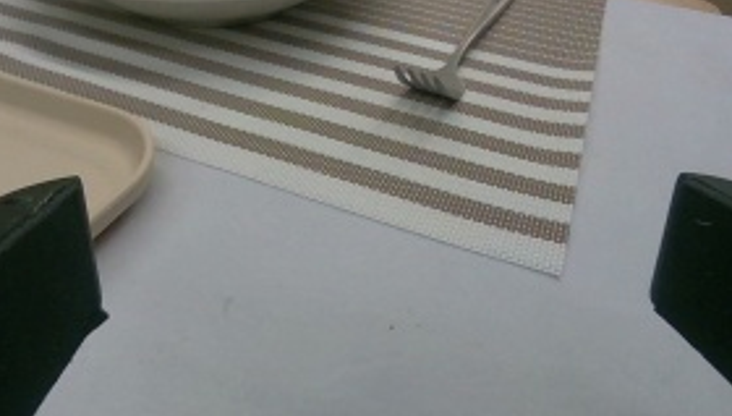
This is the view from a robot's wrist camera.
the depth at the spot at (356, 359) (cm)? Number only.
15.1

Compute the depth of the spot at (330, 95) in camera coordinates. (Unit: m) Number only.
0.254

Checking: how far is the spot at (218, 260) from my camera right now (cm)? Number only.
17.4

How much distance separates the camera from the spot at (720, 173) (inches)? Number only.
9.1

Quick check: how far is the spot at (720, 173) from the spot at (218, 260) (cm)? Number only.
19.7

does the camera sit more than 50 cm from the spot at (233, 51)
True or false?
false

